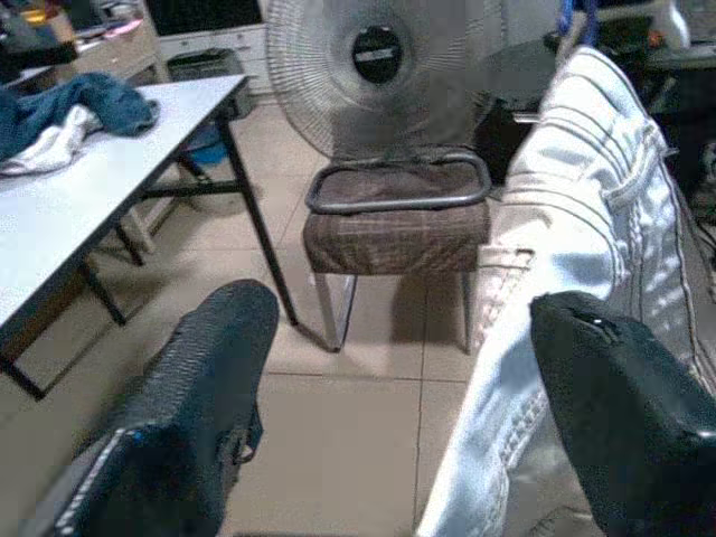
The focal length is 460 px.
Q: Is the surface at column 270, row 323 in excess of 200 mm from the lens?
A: no
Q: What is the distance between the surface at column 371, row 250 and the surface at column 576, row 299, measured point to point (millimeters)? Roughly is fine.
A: 933 mm or so.
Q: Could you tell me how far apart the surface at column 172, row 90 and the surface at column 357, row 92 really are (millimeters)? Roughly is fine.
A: ~385 mm
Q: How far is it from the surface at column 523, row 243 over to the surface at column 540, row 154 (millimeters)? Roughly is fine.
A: About 48 mm apart.
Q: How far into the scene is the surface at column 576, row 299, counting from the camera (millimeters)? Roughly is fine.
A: 91 mm or so.
